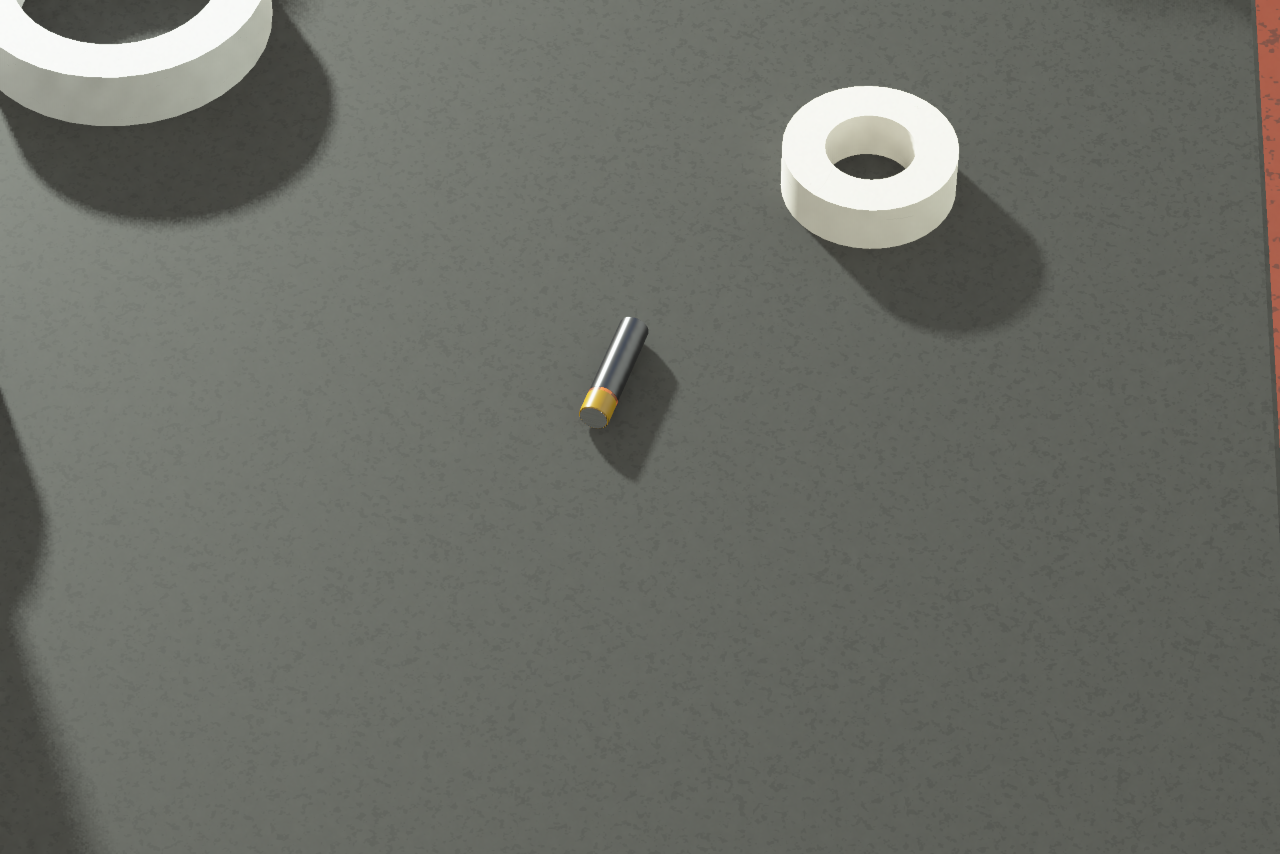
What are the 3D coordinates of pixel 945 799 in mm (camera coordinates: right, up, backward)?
(96, -117, -1415)

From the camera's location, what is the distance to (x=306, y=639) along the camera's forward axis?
4.781 ft

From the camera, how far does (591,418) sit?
4.971 ft

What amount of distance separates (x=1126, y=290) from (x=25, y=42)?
0.400m

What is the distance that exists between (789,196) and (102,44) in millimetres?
251

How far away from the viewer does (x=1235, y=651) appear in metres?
1.456

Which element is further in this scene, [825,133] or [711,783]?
[825,133]

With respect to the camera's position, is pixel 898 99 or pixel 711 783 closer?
pixel 711 783

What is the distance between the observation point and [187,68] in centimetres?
160.4

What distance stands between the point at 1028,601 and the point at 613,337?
17.4 cm

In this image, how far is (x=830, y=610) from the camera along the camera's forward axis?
146.6 centimetres

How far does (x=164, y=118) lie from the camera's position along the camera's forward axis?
1.616m

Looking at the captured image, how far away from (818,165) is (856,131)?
2.9 cm

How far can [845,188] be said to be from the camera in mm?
1568

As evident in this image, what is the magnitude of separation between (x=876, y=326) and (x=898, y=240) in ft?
0.130

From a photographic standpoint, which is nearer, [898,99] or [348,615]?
[348,615]

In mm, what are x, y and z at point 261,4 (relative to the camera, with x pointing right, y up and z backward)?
(-136, 152, -1625)

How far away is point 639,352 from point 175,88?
0.669 feet

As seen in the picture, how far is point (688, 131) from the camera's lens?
1.614 meters

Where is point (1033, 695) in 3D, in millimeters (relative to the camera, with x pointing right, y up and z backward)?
(126, -86, -1443)

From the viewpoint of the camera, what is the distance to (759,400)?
5.012ft
